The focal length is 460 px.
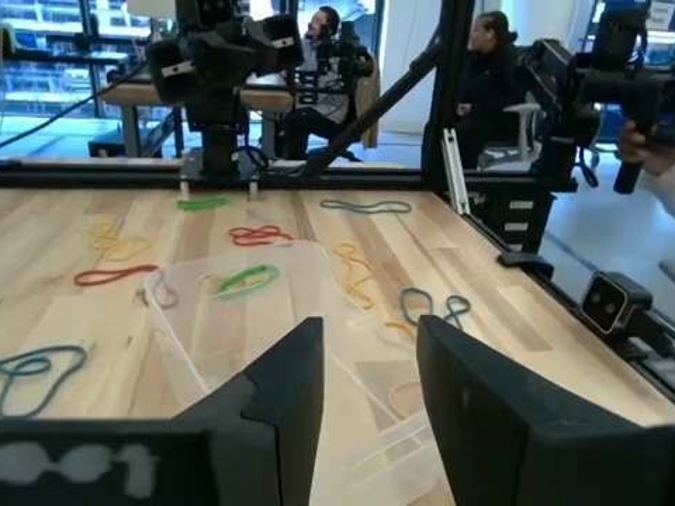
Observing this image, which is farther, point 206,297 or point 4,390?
point 206,297

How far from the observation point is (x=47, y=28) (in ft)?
12.100

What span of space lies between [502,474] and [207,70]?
52.0cm

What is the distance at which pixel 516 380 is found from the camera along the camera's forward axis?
0.235ft

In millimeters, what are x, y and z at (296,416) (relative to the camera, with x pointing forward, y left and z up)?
(66, 6, -24)

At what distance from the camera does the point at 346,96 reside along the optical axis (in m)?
2.176

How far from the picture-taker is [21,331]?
371 millimetres

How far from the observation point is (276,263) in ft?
1.686

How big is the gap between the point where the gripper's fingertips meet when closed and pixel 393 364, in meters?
0.268

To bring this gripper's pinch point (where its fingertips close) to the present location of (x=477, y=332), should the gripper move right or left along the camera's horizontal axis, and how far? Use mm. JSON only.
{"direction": "right", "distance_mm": 119}

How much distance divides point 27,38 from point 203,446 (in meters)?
4.780

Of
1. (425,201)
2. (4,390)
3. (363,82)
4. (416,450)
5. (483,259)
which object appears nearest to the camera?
(416,450)

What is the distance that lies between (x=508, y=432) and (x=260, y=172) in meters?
0.732

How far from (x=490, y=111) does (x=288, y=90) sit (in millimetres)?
1106

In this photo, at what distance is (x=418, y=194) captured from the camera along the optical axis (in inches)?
31.03

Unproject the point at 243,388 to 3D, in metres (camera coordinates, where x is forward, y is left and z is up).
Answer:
(0.068, 0.014, -0.021)

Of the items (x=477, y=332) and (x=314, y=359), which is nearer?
(x=314, y=359)

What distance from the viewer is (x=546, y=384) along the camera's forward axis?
7.1cm

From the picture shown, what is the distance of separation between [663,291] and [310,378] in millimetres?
2894

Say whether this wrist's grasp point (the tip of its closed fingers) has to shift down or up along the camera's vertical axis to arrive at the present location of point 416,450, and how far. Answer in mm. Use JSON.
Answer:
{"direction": "down", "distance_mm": 106}

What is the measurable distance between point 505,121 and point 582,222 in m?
1.194

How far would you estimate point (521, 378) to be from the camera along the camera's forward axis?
72mm

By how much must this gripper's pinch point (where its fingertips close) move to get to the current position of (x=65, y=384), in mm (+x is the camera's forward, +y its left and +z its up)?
(210, 203, -74)

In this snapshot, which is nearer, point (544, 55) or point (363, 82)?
point (544, 55)

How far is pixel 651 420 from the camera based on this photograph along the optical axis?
32.8 cm

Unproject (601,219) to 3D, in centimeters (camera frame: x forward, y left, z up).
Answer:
(331.5, -192.0, 24.0)

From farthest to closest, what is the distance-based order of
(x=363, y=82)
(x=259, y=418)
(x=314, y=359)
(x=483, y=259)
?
(x=363, y=82), (x=483, y=259), (x=314, y=359), (x=259, y=418)
